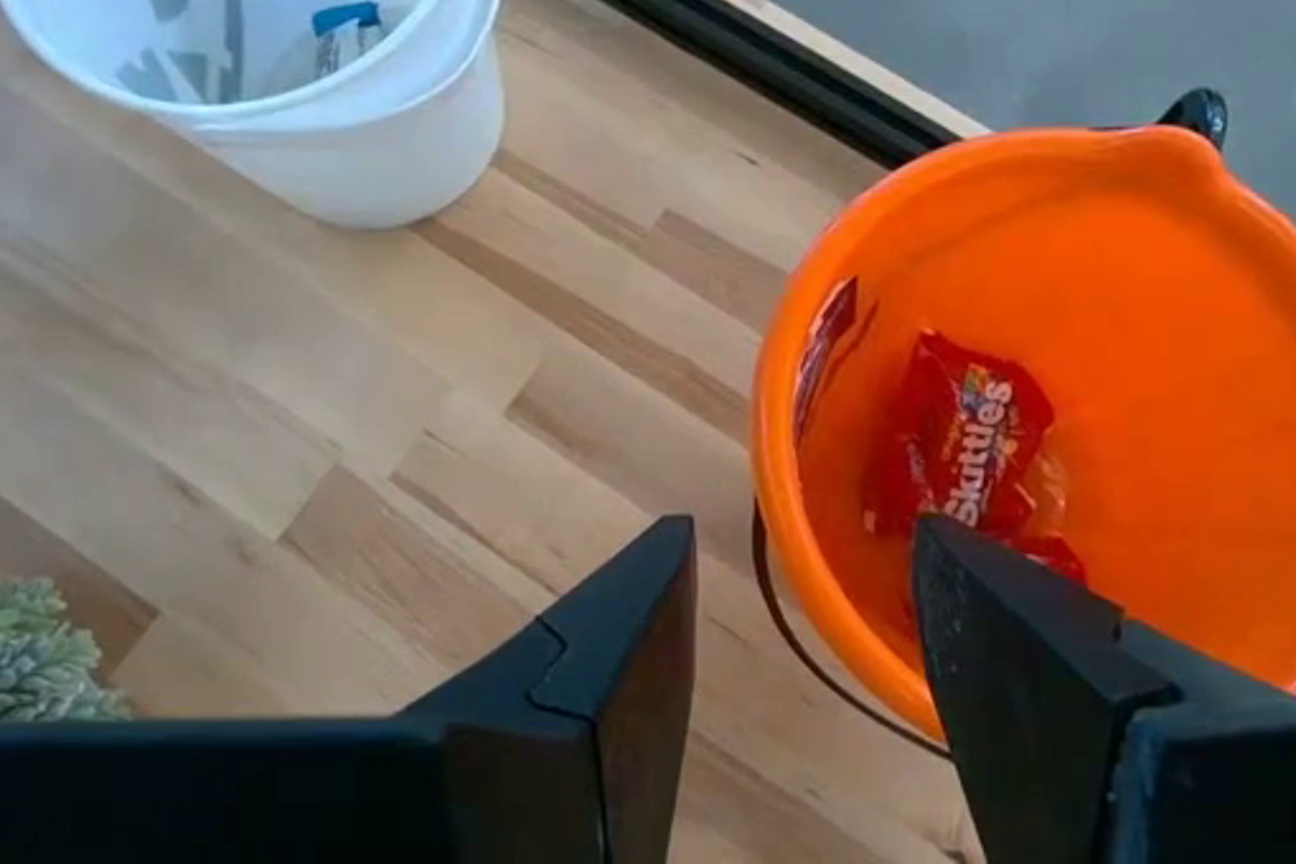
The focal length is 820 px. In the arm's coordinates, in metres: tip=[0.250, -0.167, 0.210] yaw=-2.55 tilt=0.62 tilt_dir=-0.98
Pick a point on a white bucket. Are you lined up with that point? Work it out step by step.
White bucket: at (166, 26)
Spot straight below the gripper: (783, 581)
Gap right in the picture ≈ -0.231 m
Gap up in the picture ≈ 0.209 m
Picture right, in the arm's axes = (cos(yaw), sin(yaw)) = (cos(-2.55), sin(-2.55)) = (-0.830, -0.558)
Picture up, in the arm's axes = (-sin(yaw), cos(yaw)) = (0.558, -0.830)
Move = gap right · picture right + gap up · picture up = -0.231 · (-0.830, -0.558) + 0.209 · (0.558, -0.830) = (0.308, -0.045) m
Goal = tip + move = (0.250, -0.167) + (0.308, -0.045) = (0.558, -0.212) m
Distance to move = √(0.308² + (-0.045)²) = 0.311 m
Lined up (within 0.02 m)? 0.311 ≥ 0.02, so no
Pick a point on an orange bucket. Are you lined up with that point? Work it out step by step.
Orange bucket: at (1073, 245)
Spot straight below the gripper: (783, 581)
Gap right in the picture ≈ 0.092 m
Gap up in the picture ≈ 0.102 m
Picture right, in the arm's axes = (cos(yaw), sin(yaw)) = (cos(-2.55), sin(-2.55)) = (-0.830, -0.558)
Picture up, in the arm's axes = (-sin(yaw), cos(yaw)) = (0.558, -0.830)
Move = gap right · picture right + gap up · picture up = 0.092 · (-0.830, -0.558) + 0.102 · (0.558, -0.830) = (-0.019, -0.136) m
Goal = tip + move = (0.250, -0.167) + (-0.019, -0.136) = (0.231, -0.303) m
Distance to move = √((-0.019)² + (-0.136)²) = 0.137 m
Lined up (within 0.02 m)? 0.137 ≥ 0.02, so no
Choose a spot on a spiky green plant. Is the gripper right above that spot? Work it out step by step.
Spiky green plant: at (1, 659)
Spot straight below the gripper: (783, 581)
Gap right in the picture ≈ -0.223 m
Gap up in the picture ≈ -0.020 m
Picture right, in the arm's axes = (cos(yaw), sin(yaw)) = (cos(-2.55), sin(-2.55)) = (-0.830, -0.558)
Picture up, in the arm's axes = (-sin(yaw), cos(yaw)) = (0.558, -0.830)
Move = gap right · picture right + gap up · picture up = -0.223 · (-0.830, -0.558) + (-0.020) · (0.558, -0.830) = (0.174, 0.141) m
Goal = tip + move = (0.250, -0.167) + (0.174, 0.141) = (0.424, -0.026) m
Distance to move = √(0.174² + 0.141²) = 0.224 m
Lined up (within 0.02 m)? 0.224 ≥ 0.02, so no
